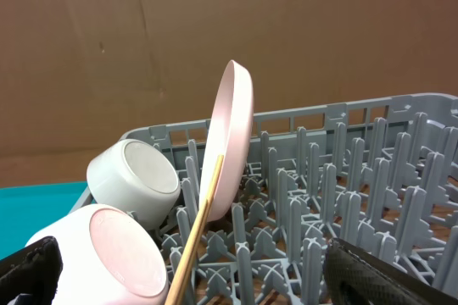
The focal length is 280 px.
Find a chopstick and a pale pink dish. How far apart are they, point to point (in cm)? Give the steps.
Chopstick: at (181, 280), depth ≈ 20.0 cm
Pale pink dish: at (230, 131), depth ≈ 22.9 cm
Offset in the image plane ≈ 11.7 cm
Depth offset = 22.9 − 20.0 = 2.9 cm
Distance = √(offset in the image plane² + depth offset²) = √(11.7² + 2.9²) = 12.1 cm
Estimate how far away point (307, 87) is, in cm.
55.2
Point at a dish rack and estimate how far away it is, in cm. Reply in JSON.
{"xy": [356, 180], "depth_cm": 34.6}
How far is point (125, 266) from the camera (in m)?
0.20
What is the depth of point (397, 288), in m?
0.06
